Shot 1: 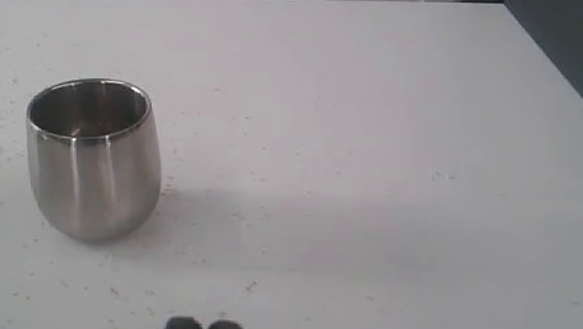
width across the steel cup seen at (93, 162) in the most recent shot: 7 cm
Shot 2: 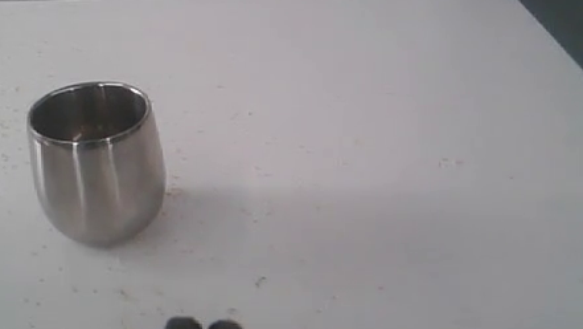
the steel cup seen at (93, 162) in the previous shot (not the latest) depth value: 35 cm
